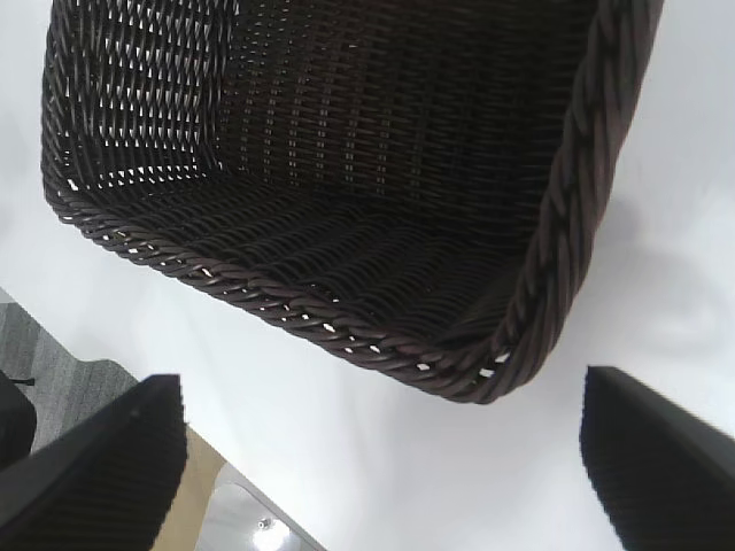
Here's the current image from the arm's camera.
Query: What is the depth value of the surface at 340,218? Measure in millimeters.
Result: 301 millimeters
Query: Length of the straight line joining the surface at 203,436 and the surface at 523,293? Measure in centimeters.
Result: 29.7 centimeters
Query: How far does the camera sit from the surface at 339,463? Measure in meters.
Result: 0.334 meters
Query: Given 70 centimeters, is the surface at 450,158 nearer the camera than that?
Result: yes
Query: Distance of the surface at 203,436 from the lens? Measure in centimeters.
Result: 39.5 centimeters
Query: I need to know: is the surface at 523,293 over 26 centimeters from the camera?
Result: no
